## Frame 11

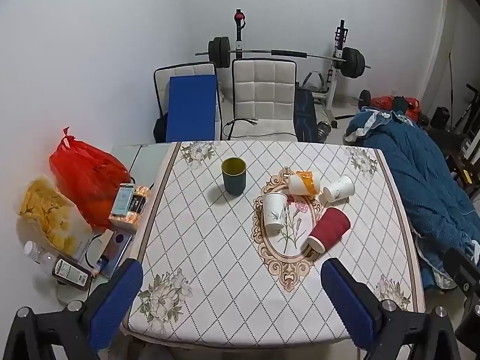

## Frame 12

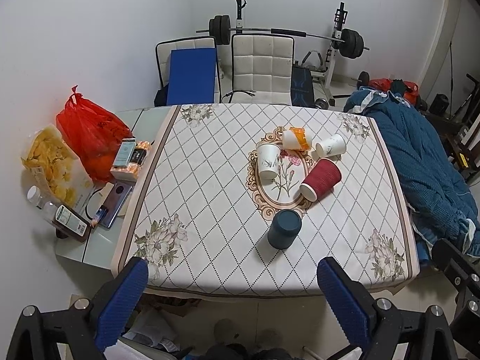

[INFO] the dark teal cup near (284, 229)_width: 0.063 meters
